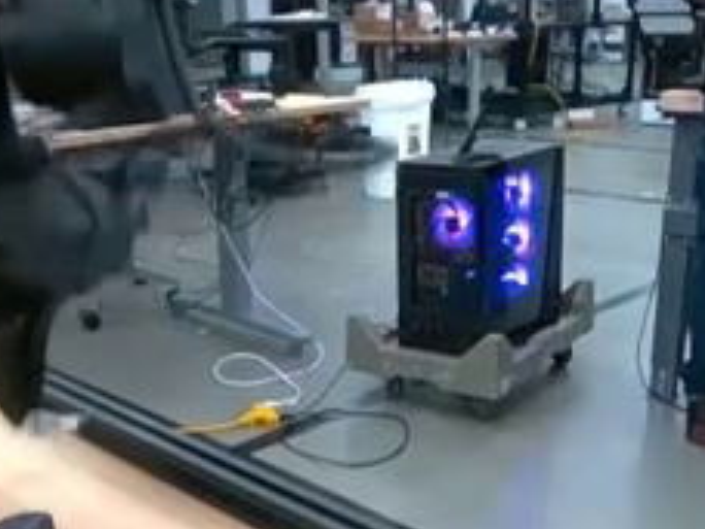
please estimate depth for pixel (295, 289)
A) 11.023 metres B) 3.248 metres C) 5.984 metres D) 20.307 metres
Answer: B
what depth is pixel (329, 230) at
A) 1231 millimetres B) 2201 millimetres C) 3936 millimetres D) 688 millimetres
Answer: C
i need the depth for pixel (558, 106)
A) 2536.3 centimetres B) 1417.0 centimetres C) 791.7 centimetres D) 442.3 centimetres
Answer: D
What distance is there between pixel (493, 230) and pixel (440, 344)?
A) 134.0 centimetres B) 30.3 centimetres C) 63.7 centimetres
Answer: B
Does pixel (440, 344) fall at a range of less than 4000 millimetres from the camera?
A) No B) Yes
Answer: B
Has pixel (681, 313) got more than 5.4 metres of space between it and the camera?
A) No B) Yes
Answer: A
